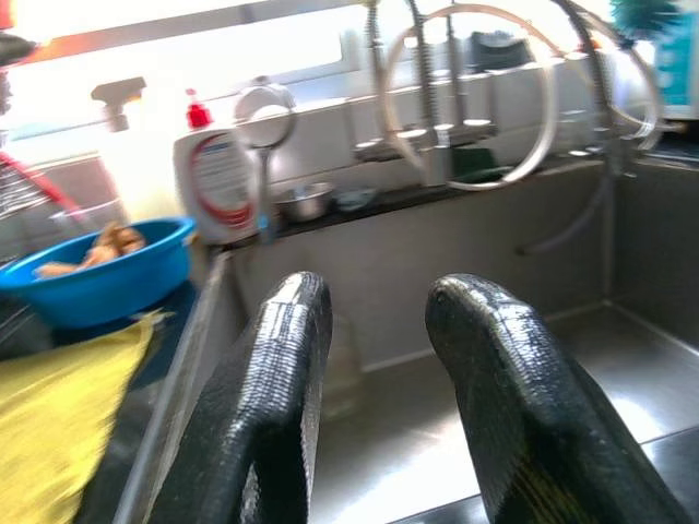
Measured point to point, the white soap bottle at <214, 181> and the tap at <437, 164> are 269 millimeters apart.
Between point <352, 471> and point <115, 401>, the distance is 303 millimeters.
Seen from the camera, the white soap bottle at <214, 181> lies at a depth of 507 millimeters.
